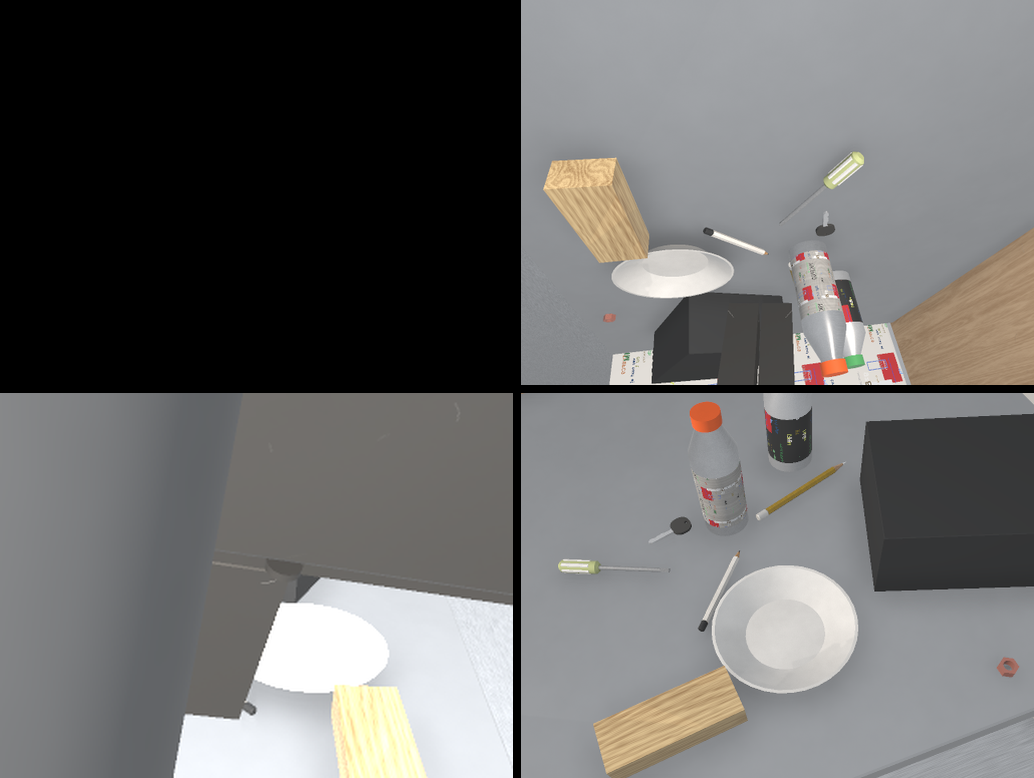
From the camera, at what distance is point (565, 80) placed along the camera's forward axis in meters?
0.216

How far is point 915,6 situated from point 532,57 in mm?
235

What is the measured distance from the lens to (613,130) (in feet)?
0.833

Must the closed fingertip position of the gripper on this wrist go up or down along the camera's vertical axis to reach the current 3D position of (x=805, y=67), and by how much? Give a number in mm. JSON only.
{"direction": "up", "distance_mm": 123}

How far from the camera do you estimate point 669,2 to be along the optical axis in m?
0.189

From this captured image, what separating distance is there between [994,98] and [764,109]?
0.197m

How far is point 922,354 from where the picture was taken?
0.793 m

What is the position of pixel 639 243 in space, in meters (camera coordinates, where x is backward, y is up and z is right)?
(-0.335, -0.051, -0.137)

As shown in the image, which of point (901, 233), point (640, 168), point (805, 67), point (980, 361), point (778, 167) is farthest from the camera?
point (980, 361)

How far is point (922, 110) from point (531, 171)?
32.6cm

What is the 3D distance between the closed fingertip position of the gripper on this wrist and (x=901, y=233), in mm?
414

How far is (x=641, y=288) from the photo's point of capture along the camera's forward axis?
449 millimetres

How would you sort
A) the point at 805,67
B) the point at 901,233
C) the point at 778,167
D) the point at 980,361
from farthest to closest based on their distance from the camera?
the point at 980,361 > the point at 901,233 > the point at 778,167 > the point at 805,67

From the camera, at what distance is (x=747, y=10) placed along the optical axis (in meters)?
0.199

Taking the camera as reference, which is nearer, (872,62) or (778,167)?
(872,62)

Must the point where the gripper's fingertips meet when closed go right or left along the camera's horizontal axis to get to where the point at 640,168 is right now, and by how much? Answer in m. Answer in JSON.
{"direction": "left", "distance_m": 0.113}

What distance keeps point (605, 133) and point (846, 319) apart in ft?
1.355

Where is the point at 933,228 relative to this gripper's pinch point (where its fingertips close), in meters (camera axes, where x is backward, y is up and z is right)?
(-0.377, -0.014, 0.225)

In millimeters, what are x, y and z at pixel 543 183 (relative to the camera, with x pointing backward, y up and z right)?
(-288, 7, -199)

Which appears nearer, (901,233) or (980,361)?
(901,233)

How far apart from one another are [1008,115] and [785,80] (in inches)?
8.50

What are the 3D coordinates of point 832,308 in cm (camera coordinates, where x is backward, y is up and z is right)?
(-39.8, -13.6, 6.4)

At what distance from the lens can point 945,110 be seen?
29.2cm

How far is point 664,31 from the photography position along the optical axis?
0.201m

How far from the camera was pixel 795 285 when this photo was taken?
0.433 metres

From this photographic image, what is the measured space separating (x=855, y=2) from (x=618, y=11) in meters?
0.138

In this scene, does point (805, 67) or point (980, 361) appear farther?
point (980, 361)
